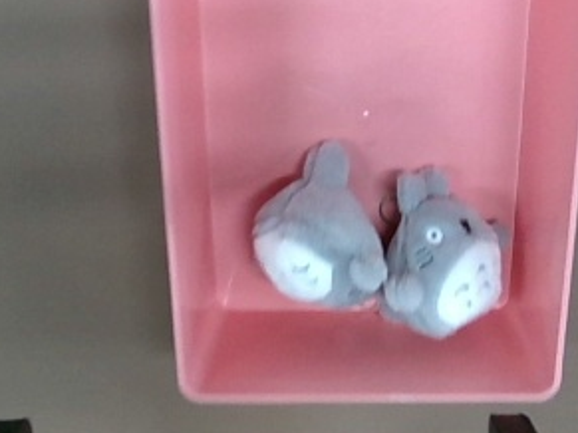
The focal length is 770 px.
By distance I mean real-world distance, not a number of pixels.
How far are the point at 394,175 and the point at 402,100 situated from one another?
55mm

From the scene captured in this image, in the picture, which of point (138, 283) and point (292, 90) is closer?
point (292, 90)

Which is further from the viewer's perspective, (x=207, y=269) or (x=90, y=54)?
(x=207, y=269)

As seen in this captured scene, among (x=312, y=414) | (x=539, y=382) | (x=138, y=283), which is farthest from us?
(x=312, y=414)

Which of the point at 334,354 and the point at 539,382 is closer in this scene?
the point at 539,382

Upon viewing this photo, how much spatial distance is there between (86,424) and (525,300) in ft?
1.172

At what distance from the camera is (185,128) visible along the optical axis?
490 mm

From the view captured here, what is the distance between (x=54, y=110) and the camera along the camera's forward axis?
0.537m

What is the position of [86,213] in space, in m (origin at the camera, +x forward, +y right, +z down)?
(0.565, -0.147, -0.003)

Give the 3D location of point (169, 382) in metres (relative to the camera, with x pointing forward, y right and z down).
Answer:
(0.616, -0.093, 0.129)

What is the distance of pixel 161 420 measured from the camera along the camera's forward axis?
63.0 cm

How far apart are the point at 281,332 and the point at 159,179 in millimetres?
140

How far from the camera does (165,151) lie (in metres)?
0.444

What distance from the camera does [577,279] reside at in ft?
1.866

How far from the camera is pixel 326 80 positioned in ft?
1.705

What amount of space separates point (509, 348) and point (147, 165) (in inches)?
11.14

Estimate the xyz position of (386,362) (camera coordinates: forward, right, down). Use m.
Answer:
(0.528, 0.066, 0.098)

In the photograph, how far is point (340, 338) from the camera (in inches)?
21.91

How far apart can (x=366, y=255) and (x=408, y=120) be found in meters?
0.104

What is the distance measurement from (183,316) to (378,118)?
18.6 cm

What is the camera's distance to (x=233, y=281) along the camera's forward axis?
22.97 inches

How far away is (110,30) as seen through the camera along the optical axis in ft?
1.686

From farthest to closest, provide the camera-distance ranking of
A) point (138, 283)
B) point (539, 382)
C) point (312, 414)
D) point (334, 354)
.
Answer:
point (312, 414) > point (138, 283) > point (334, 354) > point (539, 382)
